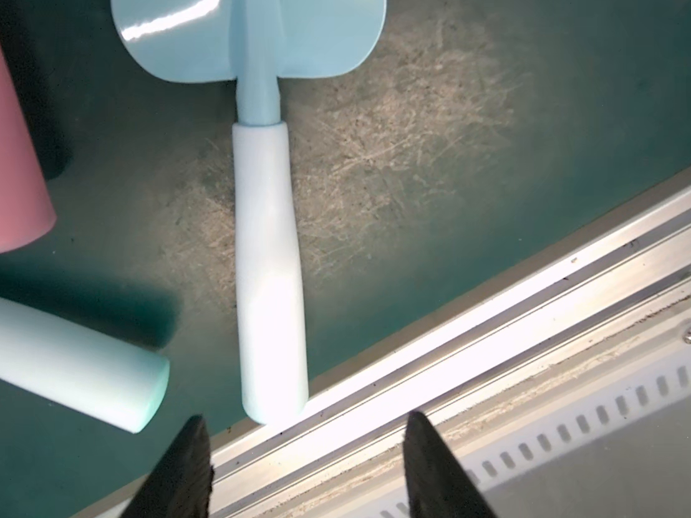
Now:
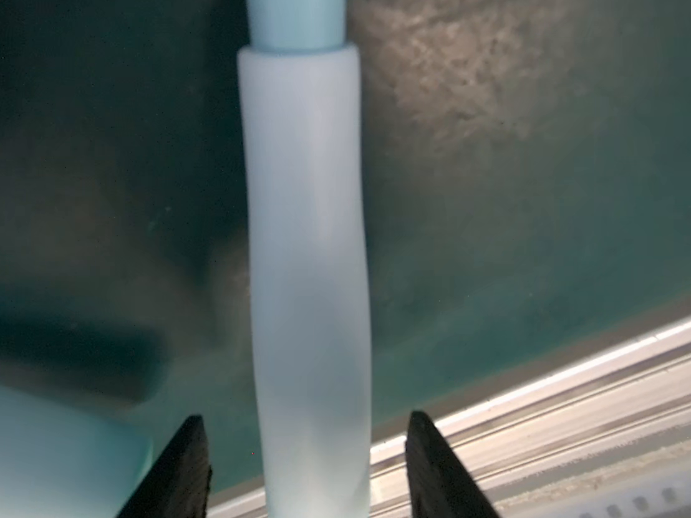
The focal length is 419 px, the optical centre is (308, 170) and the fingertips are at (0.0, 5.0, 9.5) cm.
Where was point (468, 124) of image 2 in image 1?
[350, 161]
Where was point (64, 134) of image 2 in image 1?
[137, 166]
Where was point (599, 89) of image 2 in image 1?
[415, 143]
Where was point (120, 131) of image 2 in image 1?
[167, 165]
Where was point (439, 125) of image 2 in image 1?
[335, 162]
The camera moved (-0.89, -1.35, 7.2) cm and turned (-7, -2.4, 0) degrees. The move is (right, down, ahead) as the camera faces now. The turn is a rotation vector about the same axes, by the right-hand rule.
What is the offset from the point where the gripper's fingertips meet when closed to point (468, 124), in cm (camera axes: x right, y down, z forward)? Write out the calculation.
In image 1: (350, 161)
Lens distortion: small
Corrected for the turn = (350, 161) rotated by (7, 2.4, 0) degrees = (368, 109)
Disparity in x = 368 - 468 = -100 px
Pixels from centre = 368 - 308 = 60 px
Depth = (focal length * move right - pixels from centre * move ahead) / disparity = (419 * (-0.89) - 60 * 7.2) / (-100) = (-372.91 - 432) / (-100) = -804.91 / (-100) = 8.0 cm
Right of the camera = (x - centre x) * depth / focal length = (468 - 308) * 8.0 / 419 = 3.1 cm
Down from the camera = (y - centre y) * depth / focal length = (124 - 170) * 8.0 / 419 = -0.9 cm
From the fingertips = (right, down, depth) - fingertips = (3.1, -0.9, 8.0) - (0.0, 5.0, 9.5) = (3.1, -5.9, -1.5) cm
Would the fingertips close on that exact spot? no
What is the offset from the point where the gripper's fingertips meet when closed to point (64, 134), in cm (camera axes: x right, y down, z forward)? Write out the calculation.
In image 1: (137, 166)
Lens distortion: small
Corrected for the turn = (137, 166) rotated by (7, 2.4, 0) degrees = (156, 115)
Disparity in x = 156 - 64 = 92 px
Pixels from centre = 156 - 308 = -152 px
Depth = (focal length * move right - pixels from centre * move ahead) / disparity = (419 * (-0.89) - (-152) * 7.2) / 92 = (-372.91 - (-1094.4)) / 92 = 721.49 / 92 = 7.8 cm
Right of the camera = (x - centre x) * depth / focal length = (64 - 308) * 7.8 / 419 = -4.5 cm
Down from the camera = (y - centre y) * depth / focal length = (134 - 170) * 7.8 / 419 = -0.7 cm
From the fingertips = (right, down, depth) - fingertips = (-4.5, -0.7, 7.8) - (0.0, 5.0, 9.5) = (-4.5, -5.7, -1.7) cm
Would the fingertips close on that exact spot? no
